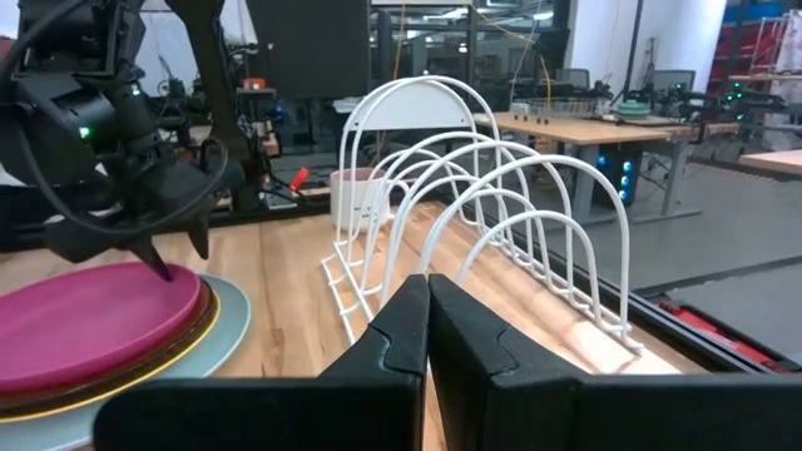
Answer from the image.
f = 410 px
Tell me if the pink plate located at <88, 318> is on the left or right side of the fingertips as seen in the image.
Answer: Left.
Should the robot move its gripper left or right to get away from the teal plate located at <59, 431>?
Answer: Right.
To put the teal plate located at <59, 431> at the pink plate located at <88, 318>, which way in the frame must it move? Answer with up or down.
Answer: Up.
